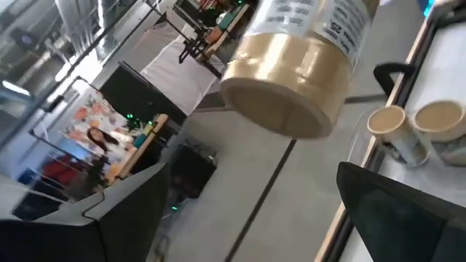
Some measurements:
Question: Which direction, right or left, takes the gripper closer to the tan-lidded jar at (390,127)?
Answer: Right.

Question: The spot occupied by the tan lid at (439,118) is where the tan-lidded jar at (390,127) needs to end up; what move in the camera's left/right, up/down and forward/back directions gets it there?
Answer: 38 mm to the right, 11 mm up and 48 mm back.

